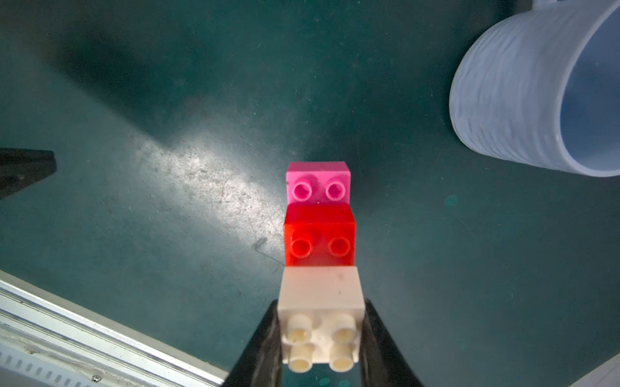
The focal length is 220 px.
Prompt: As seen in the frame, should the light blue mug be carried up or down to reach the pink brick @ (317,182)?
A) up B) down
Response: B) down

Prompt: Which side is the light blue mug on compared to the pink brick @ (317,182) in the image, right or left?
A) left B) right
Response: B) right

